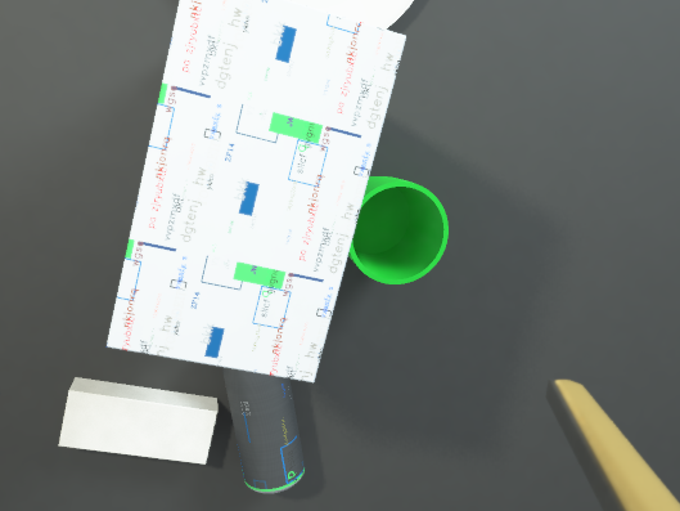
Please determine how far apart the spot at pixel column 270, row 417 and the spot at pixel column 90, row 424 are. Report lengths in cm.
14.6
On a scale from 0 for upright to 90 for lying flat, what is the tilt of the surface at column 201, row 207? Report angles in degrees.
90
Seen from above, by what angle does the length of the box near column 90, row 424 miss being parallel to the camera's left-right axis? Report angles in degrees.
14
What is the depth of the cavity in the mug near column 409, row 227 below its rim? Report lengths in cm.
7.2
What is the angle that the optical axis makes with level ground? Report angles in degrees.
72
